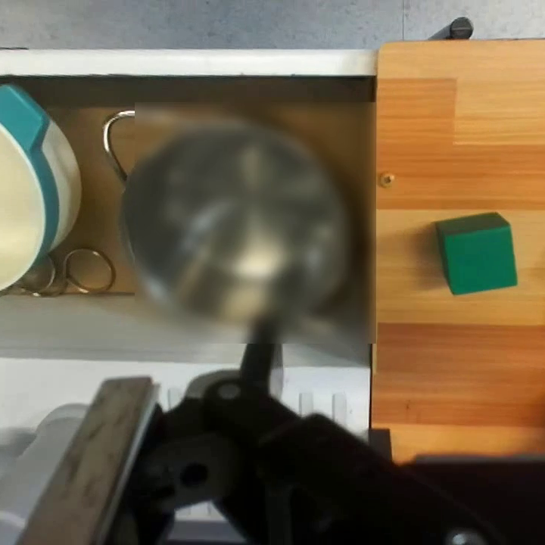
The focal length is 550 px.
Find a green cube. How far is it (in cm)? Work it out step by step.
Location: (478, 256)
Edge pixels: (441, 259), (513, 248)
Size in pixels = sqrt((513 - 441)^2 + (259 - 248)^2) = 73 px
Physical size ≈ 3.1 cm
Distance from the camera = focal length * physical size / size in pixels = 550 * 3.1 / 73 = 23.4 cm
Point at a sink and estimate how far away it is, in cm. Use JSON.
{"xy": [117, 62], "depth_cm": 27.0}
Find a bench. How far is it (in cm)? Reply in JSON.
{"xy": [502, 364], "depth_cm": 29.1}
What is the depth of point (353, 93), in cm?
33.9
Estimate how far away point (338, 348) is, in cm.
32.0
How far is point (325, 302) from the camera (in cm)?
33.5
